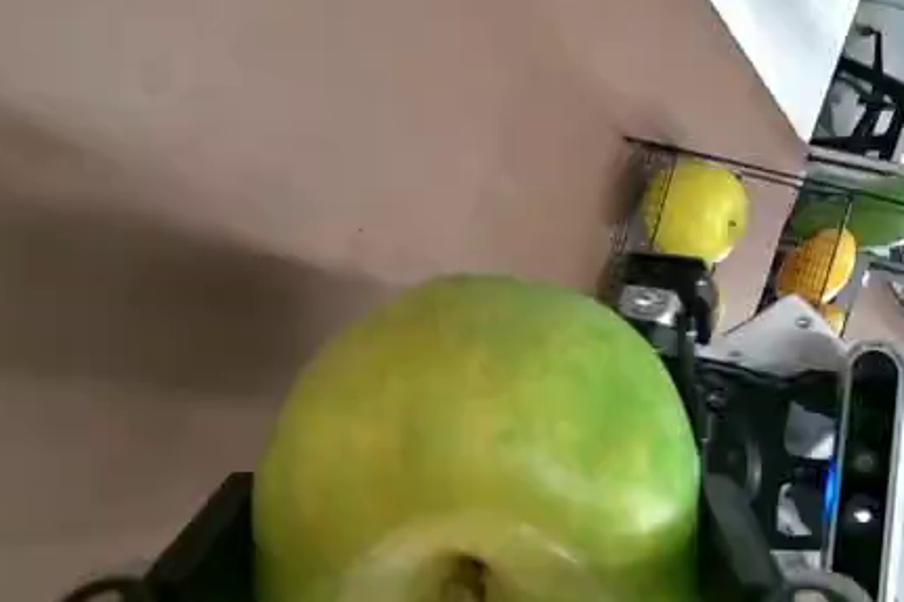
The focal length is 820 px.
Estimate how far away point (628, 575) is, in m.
0.121
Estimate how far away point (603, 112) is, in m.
0.801
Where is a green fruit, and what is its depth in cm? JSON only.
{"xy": [896, 208], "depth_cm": 77.9}
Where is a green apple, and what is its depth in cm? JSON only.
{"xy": [477, 498], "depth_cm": 11.6}
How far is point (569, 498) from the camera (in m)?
0.118
